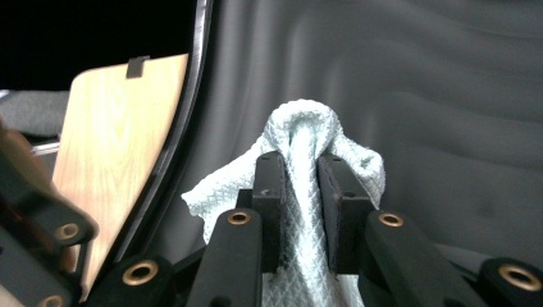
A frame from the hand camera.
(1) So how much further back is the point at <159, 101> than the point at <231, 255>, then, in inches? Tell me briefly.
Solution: 12.3 inches behind.
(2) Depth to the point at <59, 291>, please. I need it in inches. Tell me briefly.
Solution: Roughly 3.4 inches from the viewpoint.
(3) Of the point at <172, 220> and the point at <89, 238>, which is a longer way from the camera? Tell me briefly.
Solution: Looks like the point at <172, 220>.
